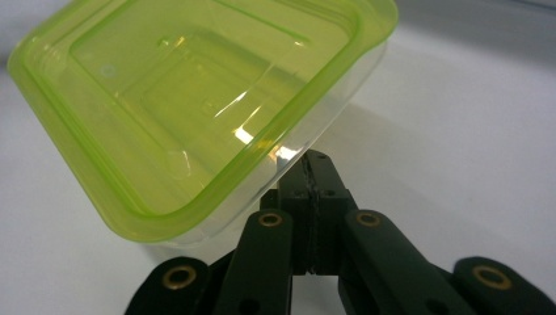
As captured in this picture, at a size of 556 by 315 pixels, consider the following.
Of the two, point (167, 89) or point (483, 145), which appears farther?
point (167, 89)

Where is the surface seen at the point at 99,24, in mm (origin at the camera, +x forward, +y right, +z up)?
(222, -140, 104)

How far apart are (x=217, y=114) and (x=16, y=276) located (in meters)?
0.129

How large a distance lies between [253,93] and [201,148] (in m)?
0.044

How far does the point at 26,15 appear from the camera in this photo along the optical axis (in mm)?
261

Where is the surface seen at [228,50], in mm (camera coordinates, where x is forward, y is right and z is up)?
(182, -31, 68)

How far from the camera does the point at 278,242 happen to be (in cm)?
6.3

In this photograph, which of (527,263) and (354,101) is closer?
(527,263)

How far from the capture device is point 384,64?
0.470ft

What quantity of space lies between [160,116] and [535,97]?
188 mm

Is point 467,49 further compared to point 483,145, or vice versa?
point 467,49

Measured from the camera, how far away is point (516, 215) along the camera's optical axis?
4.13 inches

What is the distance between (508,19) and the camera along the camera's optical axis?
142 mm

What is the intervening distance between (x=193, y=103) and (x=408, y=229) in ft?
0.433

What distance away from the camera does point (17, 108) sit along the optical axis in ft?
0.664

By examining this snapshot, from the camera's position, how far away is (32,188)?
0.166 meters

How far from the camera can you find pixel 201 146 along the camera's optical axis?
0.496 feet
